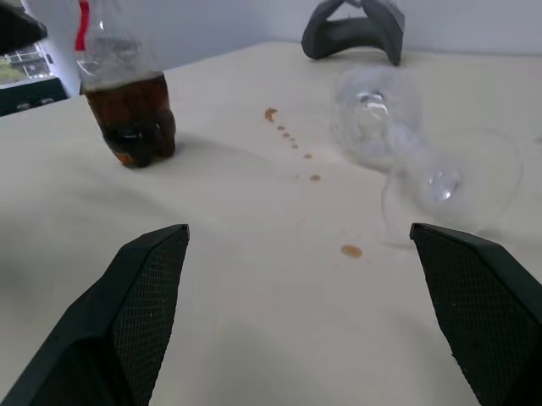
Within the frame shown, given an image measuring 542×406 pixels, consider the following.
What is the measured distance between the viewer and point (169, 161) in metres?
0.30

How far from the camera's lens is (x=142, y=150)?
11.46 inches

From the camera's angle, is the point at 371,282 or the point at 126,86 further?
the point at 126,86

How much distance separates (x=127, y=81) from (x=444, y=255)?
0.855 feet

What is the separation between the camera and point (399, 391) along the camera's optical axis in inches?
4.38

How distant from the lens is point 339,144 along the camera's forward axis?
0.29 meters

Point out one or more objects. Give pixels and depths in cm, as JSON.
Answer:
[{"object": "drink", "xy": [131, 118], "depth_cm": 27.6}]

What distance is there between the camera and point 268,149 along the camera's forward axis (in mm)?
299

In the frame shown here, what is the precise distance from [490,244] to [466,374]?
3.0 cm

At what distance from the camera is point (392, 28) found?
1.497ft

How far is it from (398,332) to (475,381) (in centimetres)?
6.0

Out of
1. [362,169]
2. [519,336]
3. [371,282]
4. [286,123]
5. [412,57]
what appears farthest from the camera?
[412,57]

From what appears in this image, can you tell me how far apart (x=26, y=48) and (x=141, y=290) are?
16.6 centimetres

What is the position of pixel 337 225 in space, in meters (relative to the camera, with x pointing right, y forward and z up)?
(0.042, 0.202, -0.013)

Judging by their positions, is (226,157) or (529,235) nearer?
(529,235)

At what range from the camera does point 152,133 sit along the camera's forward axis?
0.949ft

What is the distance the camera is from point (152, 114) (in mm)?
284

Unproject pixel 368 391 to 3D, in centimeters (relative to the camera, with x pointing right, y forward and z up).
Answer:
(3.5, 11.6, -6.5)
